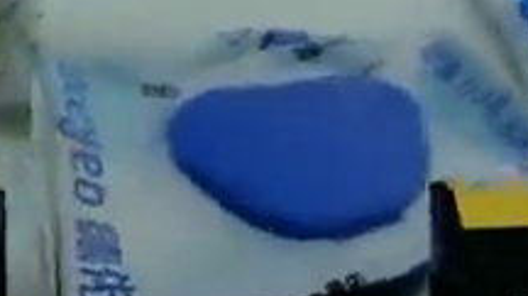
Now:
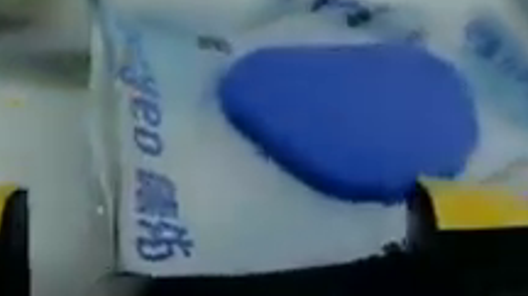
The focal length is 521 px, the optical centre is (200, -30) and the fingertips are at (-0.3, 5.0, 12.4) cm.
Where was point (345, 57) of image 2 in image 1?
[296, 93]
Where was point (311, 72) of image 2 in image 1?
[260, 111]
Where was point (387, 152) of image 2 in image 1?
[337, 188]
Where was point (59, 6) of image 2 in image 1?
[10, 58]
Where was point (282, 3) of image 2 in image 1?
[230, 44]
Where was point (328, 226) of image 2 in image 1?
[275, 266]
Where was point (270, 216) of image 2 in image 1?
[215, 259]
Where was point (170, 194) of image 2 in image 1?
[113, 242]
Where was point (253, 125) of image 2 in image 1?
[199, 170]
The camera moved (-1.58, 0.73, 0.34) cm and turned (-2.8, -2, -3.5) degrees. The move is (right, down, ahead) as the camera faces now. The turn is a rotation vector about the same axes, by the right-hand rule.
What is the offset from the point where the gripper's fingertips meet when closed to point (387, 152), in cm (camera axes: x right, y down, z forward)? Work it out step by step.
In image 1: (337, 188)
Lens distortion: too large to triangulate
Estimated depth ≈ 16.2 cm
Right of the camera ≈ 6.4 cm
Down from the camera ≈ 6.2 cm
From the fingertips = (right, down, depth) - fingertips = (6.4, 6.2, 16.2) - (-0.3, 5.0, 12.4) = (6.7, 1.2, 3.8) cm
If I closed now, would that point be between the fingertips? no
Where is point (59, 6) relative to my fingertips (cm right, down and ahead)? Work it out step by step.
In image 1: (10, 58)
Lens distortion: too large to triangulate
Estimated depth ≈ 20.3 cm
Right of the camera = (x - centre x) · depth / focal length = (59 - 200) · 20.3 / 521 = -5.5 cm
Down from the camera = (y - centre y) · depth / focal length = (6 - (-30)) · 20.3 / 521 = 1.4 cm
From the fingertips = (right, down, depth) - fingertips = (-5.5, 1.4, 20.3) - (-0.3, 5.0, 12.4) = (-5.2, -3.6, 7.9) cm
If I closed now, would that point be between the fingertips? no
